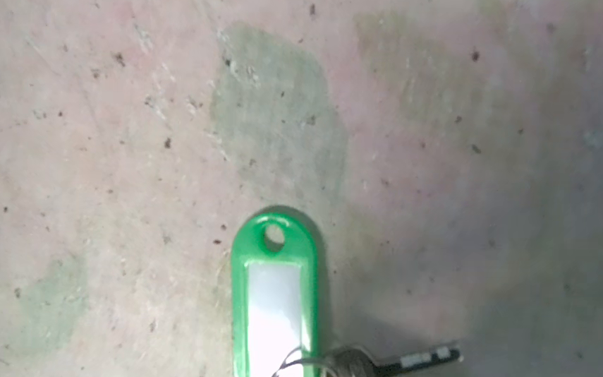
How far into the scene is the green-tagged key seen at [277, 312], counting from the camera in inches? Digits only.
4.8
What's the z-distance of point [192, 222] from the camera in inches? Digits only.
4.9
What's the distance to point [440, 1] from the camera position in inches? Digits only.
4.0
